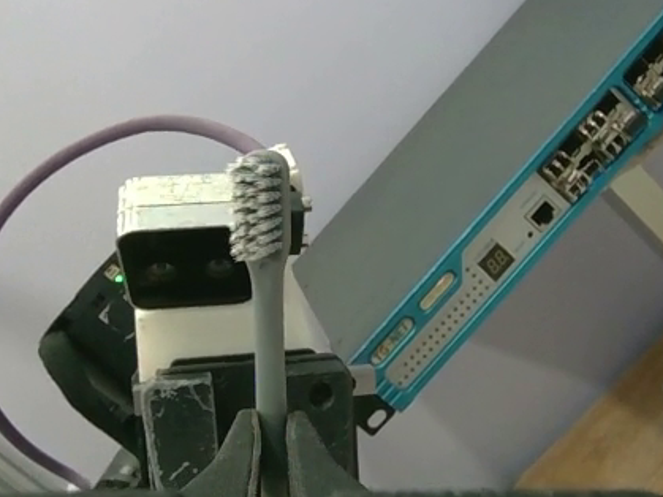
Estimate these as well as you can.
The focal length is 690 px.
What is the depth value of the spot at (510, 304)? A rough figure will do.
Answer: 697 millimeters.
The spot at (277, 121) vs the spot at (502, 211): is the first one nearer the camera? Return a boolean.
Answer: False
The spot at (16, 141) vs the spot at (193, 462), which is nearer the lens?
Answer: The spot at (193, 462).
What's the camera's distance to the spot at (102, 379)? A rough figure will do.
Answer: 284 millimeters.
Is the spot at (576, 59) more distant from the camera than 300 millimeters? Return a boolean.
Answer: True
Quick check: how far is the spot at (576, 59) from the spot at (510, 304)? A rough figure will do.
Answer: 323 millimeters.
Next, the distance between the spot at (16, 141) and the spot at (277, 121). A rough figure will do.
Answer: 250 millimeters.
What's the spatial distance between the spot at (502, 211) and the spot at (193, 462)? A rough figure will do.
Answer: 236 millimeters.
